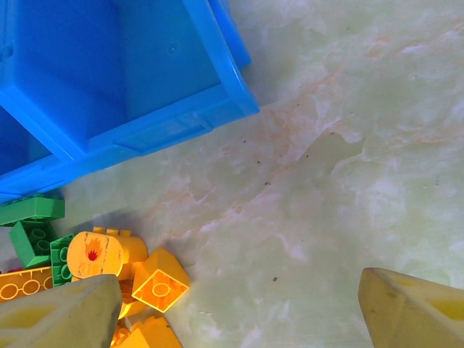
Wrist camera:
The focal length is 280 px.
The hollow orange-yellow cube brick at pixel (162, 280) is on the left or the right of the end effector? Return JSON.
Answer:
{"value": "left"}
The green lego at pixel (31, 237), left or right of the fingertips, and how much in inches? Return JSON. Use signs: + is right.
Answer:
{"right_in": -8.1}
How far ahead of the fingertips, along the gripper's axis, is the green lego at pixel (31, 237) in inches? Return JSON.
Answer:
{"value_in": 6.2}
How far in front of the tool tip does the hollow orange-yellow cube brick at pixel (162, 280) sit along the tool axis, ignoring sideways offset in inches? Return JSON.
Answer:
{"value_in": 3.6}
